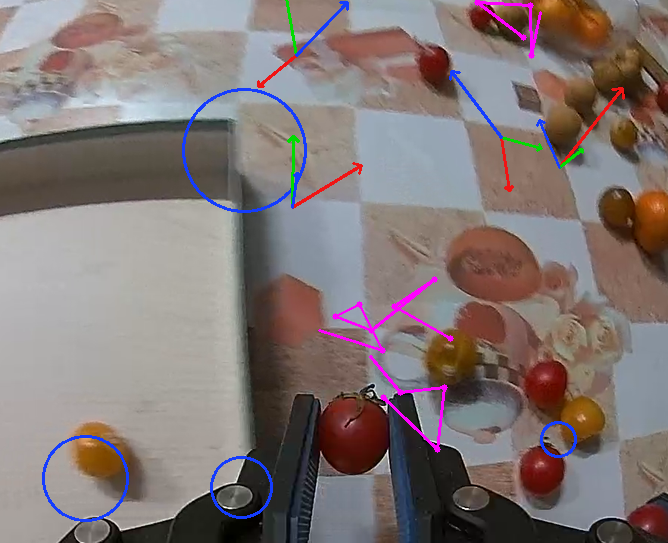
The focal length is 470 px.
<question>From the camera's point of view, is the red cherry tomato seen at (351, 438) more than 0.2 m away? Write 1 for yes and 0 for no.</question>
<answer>0</answer>
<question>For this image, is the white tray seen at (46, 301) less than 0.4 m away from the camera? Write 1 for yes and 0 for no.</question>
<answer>1</answer>
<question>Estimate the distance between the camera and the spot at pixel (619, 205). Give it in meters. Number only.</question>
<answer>0.236</answer>
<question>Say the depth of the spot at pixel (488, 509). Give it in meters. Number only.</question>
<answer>0.073</answer>
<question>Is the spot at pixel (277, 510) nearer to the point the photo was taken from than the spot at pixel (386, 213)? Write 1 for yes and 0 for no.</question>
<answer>1</answer>
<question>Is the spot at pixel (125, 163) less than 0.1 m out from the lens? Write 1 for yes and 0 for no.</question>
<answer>0</answer>
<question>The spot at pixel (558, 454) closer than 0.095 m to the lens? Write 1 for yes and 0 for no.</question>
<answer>0</answer>
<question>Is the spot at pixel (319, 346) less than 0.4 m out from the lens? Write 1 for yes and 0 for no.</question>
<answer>1</answer>
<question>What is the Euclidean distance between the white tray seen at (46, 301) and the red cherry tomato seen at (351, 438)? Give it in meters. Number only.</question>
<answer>0.158</answer>
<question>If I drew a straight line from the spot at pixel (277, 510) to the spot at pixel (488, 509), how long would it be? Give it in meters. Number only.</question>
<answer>0.038</answer>
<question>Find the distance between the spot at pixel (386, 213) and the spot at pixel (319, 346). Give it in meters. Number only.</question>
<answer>0.075</answer>
